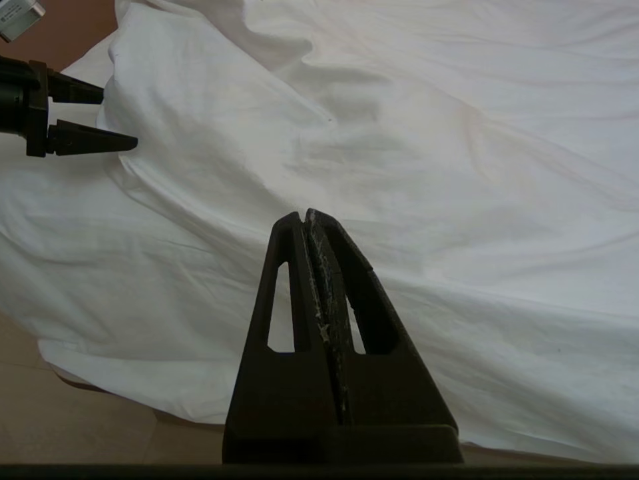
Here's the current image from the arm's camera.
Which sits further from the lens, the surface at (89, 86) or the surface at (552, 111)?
That's the surface at (552, 111).

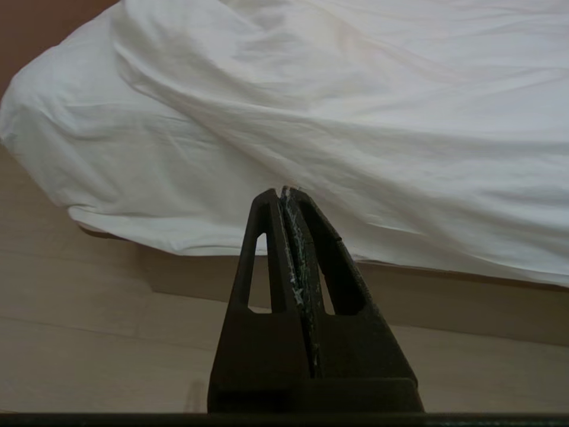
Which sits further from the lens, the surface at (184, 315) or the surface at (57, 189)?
That's the surface at (184, 315).

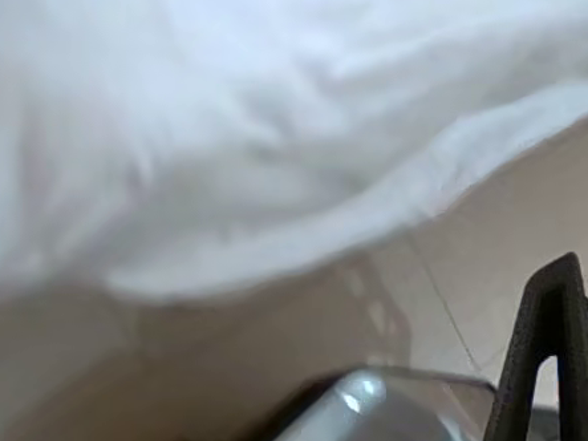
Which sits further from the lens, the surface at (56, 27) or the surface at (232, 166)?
That's the surface at (232, 166).

